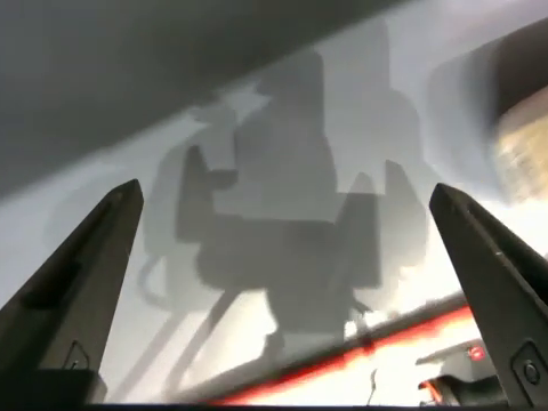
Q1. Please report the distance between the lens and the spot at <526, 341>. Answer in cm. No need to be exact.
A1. 8cm.

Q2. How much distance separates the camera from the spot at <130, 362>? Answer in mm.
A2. 185mm.

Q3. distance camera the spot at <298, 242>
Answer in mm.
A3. 182mm.

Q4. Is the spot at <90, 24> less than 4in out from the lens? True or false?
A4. False.

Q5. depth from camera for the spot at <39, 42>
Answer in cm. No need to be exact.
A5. 21cm.

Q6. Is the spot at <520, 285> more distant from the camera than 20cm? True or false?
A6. False.

